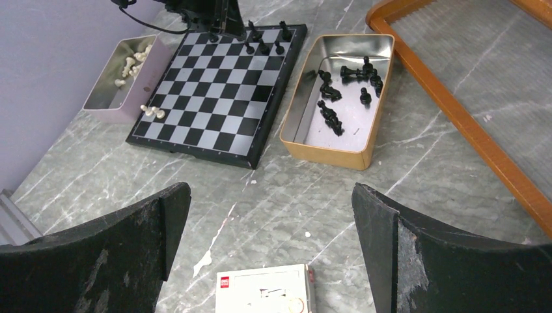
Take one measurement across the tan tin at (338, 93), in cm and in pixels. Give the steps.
Actual span ~ 19.9 cm
Opposite edges: (321, 163), (353, 33)
Span in pixels = sqrt((353 - 321)**2 + (163 - 33)**2) = 134 px
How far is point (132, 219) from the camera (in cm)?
9.4
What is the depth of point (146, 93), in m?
0.570
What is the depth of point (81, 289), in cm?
7.0
